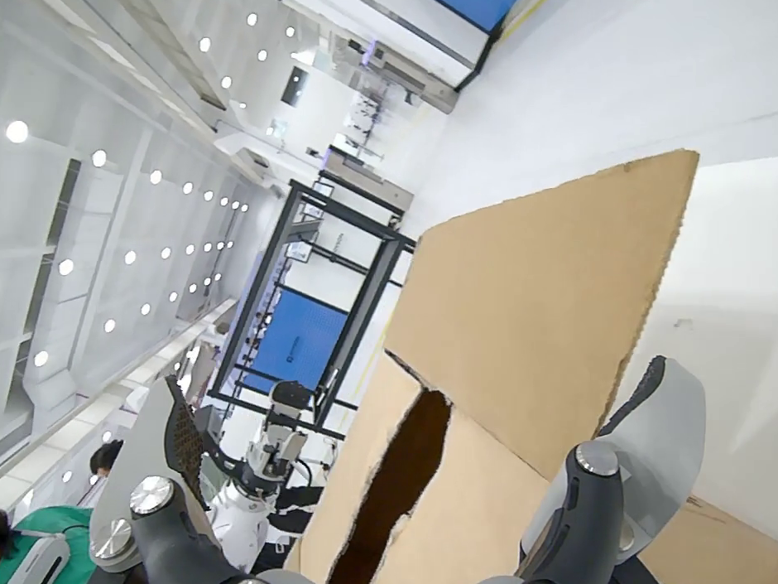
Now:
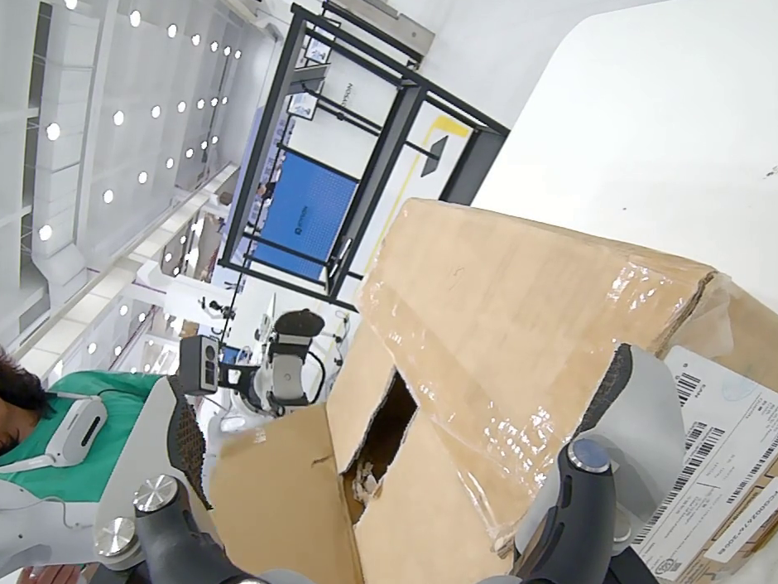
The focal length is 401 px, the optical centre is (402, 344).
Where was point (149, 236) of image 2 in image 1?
[144, 363]
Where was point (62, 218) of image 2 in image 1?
[60, 345]
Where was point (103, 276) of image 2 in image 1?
[91, 401]
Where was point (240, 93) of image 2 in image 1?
[244, 238]
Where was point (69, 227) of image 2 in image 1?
[66, 353]
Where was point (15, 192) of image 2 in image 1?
[18, 320]
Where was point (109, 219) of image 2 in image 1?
[107, 346]
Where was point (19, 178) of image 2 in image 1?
[25, 307]
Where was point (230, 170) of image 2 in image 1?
[229, 303]
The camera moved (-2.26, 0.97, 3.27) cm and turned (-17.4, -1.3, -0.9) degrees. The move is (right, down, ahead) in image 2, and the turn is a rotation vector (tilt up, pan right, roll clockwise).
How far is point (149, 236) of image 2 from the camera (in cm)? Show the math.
Same point in image 1: (144, 363)
Lens distortion: small
Without the rotation = (144, 363) rotated by (17.4, 1.3, 0.9) degrees = (149, 235)
Parallax in y = 235 − 236 = -1 px, too small to triangulate
Estimated depth ≈ 526.8 cm
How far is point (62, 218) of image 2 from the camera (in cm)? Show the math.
Same point in image 1: (60, 345)
Lens distortion: small
Without the rotation = (60, 345) rotated by (17.4, 1.3, 0.9) degrees = (60, 215)
Parallax in y = 215 − 218 = -3 px, too small to triangulate
Estimated depth ≈ 447.7 cm
